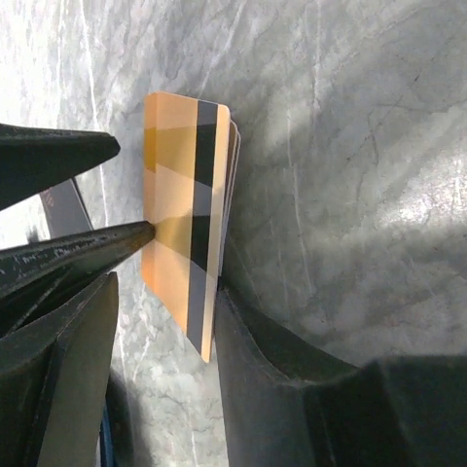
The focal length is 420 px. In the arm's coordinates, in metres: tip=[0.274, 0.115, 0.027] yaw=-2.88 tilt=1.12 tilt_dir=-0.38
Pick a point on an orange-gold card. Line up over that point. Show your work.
Orange-gold card: at (192, 136)
Where the gripper would land: (164, 284)
Offset right in the image ≈ 0.000 m
Offset up in the image ≈ 0.051 m
Image right, in the arm's axes = (cos(yaw), sin(yaw)) = (cos(-2.88), sin(-2.88)) = (-0.966, -0.259)
Image up, in the arm's axes = (-sin(yaw), cos(yaw)) = (0.259, -0.966)
Move = offset right · image right + offset up · image up = 0.000 · (-0.966, -0.259) + 0.051 · (0.259, -0.966) = (0.013, -0.049) m
Goal = tip + move = (0.274, 0.115) + (0.013, -0.049) = (0.287, 0.066) m
Length of the move = √(0.013² + (-0.049)²) = 0.051 m
Lined up already (within 0.02 m)? 0.051 ≥ 0.02, so no
